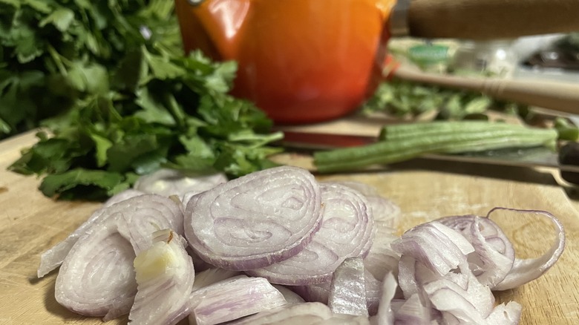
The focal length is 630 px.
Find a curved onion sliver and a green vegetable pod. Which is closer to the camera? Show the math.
Curved onion sliver: at (533, 264), depth ≈ 17.5 cm
Green vegetable pod: at (432, 145), depth ≈ 25.2 cm
Depths: 17.5 < 25.2
Closer to the camera: curved onion sliver
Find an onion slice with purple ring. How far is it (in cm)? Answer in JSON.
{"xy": [254, 218], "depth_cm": 17.9}
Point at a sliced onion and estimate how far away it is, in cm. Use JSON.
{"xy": [130, 212], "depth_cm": 18.5}
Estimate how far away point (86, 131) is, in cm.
22.7
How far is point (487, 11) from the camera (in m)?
0.263
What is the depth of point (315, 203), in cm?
18.2
